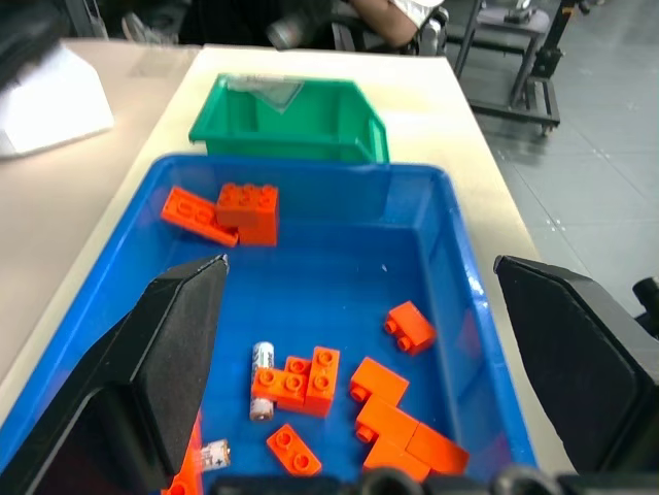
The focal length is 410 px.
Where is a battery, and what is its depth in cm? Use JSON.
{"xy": [216, 453], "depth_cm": 20.7}
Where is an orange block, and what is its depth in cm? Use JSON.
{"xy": [186, 210], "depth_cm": 31.0}
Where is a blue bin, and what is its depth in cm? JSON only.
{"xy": [374, 236], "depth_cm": 33.8}
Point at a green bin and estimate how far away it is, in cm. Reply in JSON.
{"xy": [331, 123], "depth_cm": 42.2}
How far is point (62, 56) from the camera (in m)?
0.431
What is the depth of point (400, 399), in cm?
22.9
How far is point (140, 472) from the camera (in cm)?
6.4
